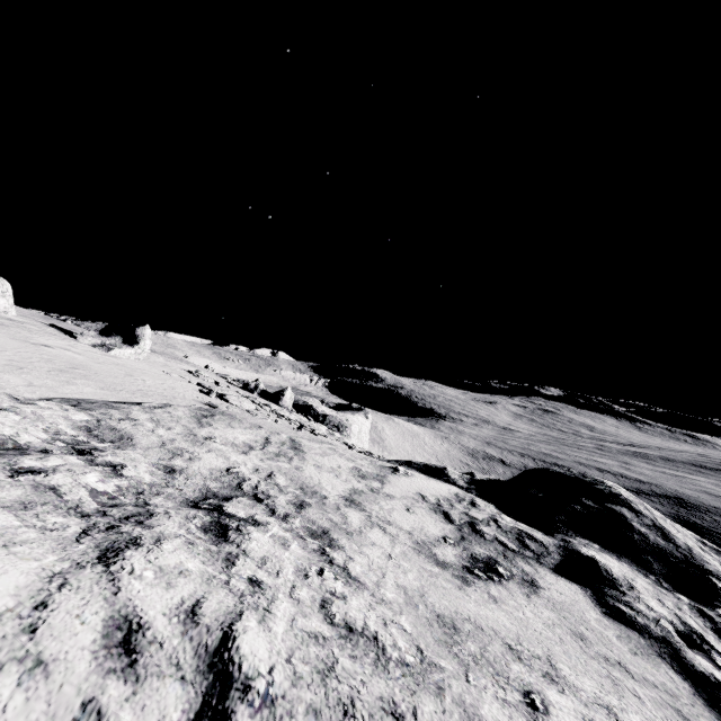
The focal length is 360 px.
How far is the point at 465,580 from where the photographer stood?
6.19m

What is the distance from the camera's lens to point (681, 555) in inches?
357

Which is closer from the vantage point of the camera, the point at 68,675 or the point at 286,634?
the point at 68,675

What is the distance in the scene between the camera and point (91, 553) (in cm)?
341

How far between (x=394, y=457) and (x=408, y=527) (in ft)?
237

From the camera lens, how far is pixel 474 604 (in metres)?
5.54

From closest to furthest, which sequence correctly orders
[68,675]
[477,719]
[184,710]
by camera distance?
[68,675], [184,710], [477,719]

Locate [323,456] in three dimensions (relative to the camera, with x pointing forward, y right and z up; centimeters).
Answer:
(1023, -104, -273)

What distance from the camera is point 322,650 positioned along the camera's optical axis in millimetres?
3602

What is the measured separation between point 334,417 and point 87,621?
161 feet

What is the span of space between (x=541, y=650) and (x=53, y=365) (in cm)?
1557

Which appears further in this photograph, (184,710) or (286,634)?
(286,634)

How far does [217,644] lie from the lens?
3137 mm

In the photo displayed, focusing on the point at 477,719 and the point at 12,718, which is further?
the point at 477,719

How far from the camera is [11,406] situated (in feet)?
21.1

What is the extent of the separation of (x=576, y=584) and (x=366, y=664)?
18.9ft

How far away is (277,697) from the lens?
3.00 metres

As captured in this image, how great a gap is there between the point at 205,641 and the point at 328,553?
250 centimetres

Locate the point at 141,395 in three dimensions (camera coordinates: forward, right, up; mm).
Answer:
(13594, -8262, -1338)

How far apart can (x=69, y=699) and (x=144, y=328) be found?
24429mm

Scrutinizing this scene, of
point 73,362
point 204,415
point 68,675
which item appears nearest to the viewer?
point 68,675

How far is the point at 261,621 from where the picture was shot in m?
3.58

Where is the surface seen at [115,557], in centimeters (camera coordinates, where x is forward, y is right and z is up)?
(347, -236, -189)
